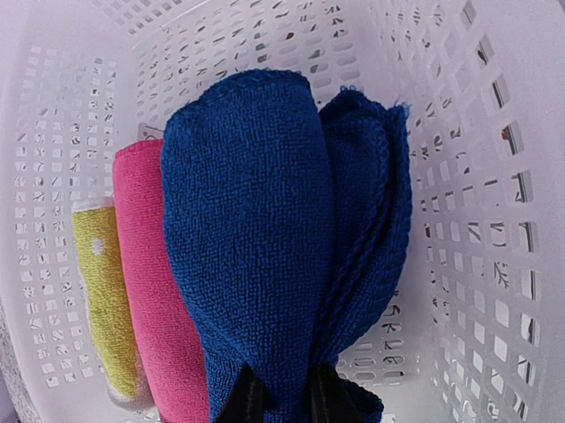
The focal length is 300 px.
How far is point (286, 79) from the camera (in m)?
0.09
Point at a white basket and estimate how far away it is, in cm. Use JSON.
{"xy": [465, 348], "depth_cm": 9.0}
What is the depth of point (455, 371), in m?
0.10
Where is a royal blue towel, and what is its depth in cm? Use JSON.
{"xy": [248, 185], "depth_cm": 8.1}
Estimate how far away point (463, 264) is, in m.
0.09
